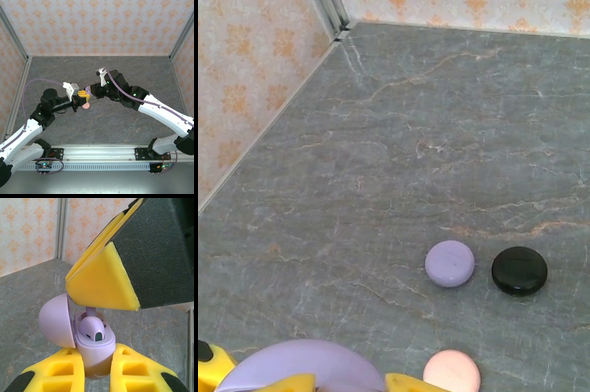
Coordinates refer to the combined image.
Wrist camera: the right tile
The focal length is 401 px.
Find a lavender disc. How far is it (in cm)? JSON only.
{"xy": [450, 263], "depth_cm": 40.1}
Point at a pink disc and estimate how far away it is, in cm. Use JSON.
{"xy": [452, 371], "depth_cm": 34.9}
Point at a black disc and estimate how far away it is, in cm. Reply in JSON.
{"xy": [519, 270], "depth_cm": 37.0}
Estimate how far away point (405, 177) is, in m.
0.501
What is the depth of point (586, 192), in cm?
40.2
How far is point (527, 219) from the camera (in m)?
0.413
